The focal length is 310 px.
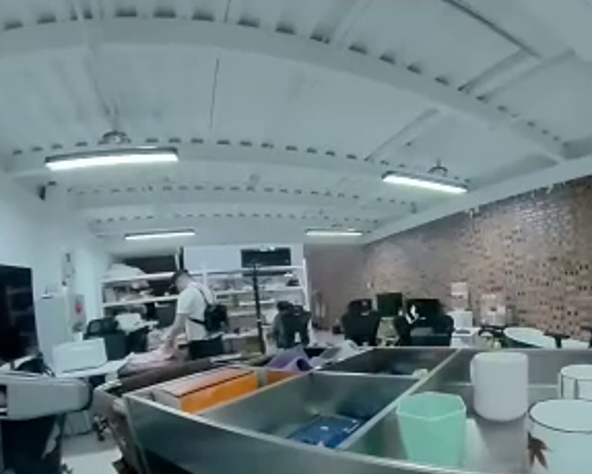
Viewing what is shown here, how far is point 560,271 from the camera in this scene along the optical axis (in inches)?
102.33

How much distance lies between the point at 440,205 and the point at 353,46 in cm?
302.8

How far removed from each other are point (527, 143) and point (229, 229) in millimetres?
4219

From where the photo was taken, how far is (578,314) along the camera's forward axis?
90.42 inches

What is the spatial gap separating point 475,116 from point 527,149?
1191 millimetres

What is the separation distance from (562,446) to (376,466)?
0.458ft

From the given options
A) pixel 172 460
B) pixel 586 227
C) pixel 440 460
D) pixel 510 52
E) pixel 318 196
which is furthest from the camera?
pixel 318 196

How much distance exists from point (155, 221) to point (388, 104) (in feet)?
12.740

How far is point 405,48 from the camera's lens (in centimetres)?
207.5

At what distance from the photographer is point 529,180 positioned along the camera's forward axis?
3131 millimetres

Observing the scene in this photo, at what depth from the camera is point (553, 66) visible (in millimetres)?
1805

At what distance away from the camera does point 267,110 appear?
9.771 ft

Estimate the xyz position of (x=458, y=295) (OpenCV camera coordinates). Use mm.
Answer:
(2241, 753, 3935)

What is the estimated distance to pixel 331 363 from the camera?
0.545 metres

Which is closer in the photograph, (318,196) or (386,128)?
(386,128)

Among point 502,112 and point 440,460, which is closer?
point 440,460

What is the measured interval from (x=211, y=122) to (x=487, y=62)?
238.3cm

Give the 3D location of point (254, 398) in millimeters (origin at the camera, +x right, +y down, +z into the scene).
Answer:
(-69, 214, 409)

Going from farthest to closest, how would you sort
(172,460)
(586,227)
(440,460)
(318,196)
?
(318,196), (586,227), (172,460), (440,460)

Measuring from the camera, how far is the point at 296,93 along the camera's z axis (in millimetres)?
2725

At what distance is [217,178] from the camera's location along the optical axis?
4329 mm

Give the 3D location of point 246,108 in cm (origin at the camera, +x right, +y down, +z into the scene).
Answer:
(-46.5, -112.0, 293.4)

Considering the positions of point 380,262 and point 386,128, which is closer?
point 386,128
